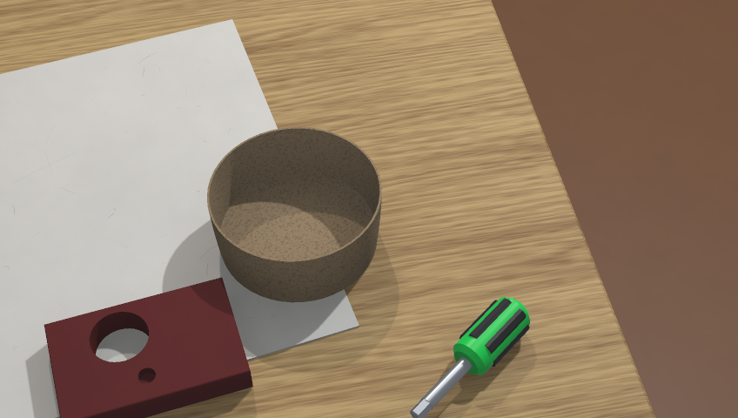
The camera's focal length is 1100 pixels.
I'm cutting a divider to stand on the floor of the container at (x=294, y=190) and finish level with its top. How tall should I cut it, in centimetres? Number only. 3.8
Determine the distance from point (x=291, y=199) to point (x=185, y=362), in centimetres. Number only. 13.4
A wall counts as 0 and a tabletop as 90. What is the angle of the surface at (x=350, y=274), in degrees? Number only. 5
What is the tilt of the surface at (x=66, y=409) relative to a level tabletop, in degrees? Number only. 0
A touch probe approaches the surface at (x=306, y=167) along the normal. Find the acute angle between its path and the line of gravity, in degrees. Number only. 85
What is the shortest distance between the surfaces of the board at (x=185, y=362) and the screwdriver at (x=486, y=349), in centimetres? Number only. 8.8
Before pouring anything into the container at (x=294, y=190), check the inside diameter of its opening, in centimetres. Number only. 9.8
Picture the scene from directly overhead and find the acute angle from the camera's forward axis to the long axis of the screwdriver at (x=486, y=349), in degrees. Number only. 42
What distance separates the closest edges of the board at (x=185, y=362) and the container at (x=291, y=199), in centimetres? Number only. 0.9
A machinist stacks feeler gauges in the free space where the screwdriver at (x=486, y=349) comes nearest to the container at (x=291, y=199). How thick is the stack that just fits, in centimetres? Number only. 7.3
